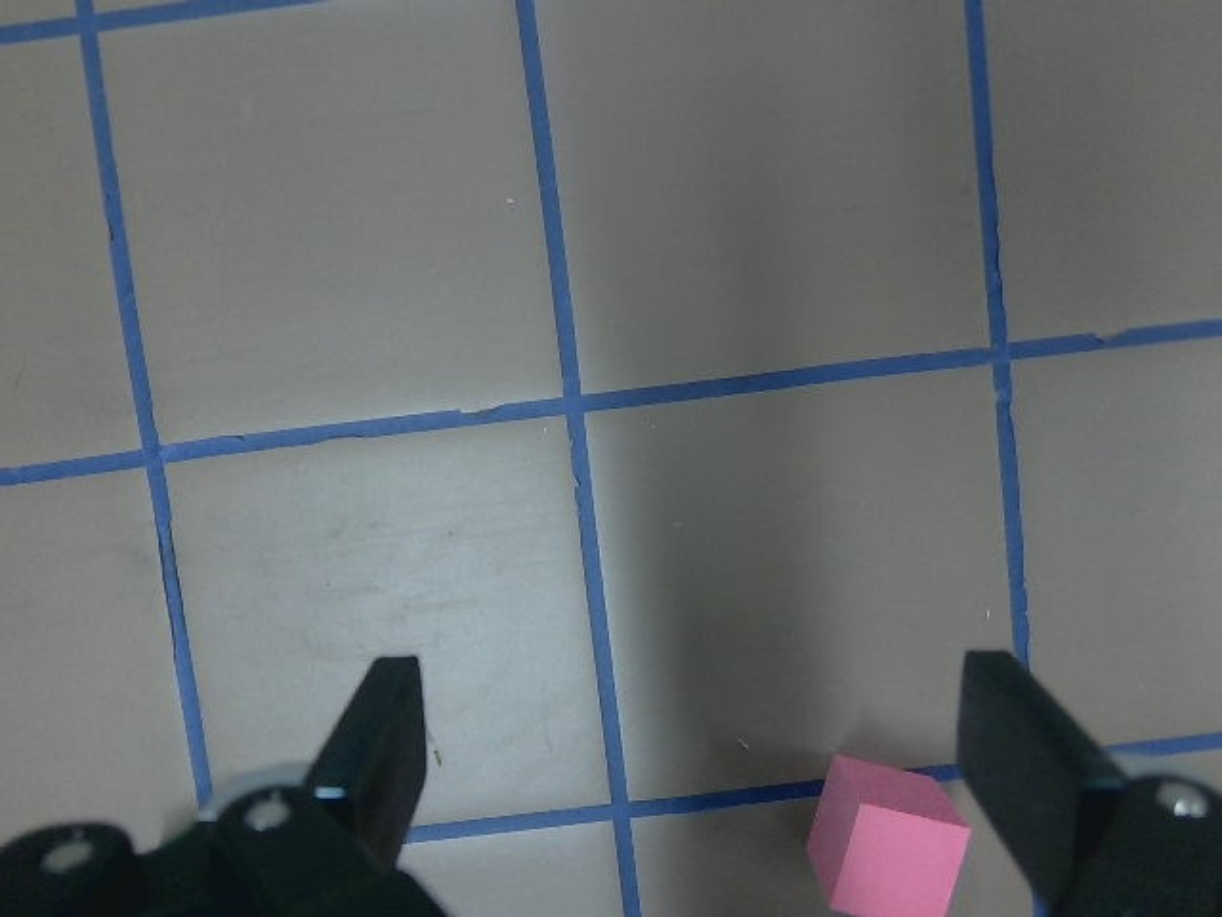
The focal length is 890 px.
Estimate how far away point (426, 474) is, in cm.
49.9
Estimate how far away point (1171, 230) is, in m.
0.490
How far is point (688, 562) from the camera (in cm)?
50.4
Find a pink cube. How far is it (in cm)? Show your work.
Pixel: (888, 831)
Edges: (811, 826), (961, 864)
Apparent size = sqrt((961 - 811)^2 + (864 - 826)^2) = 155 px
Real size: about 8.1 cm
Distance = focal length * real size / apparent size = 890 * 8.1 / 155 = 46.5 cm
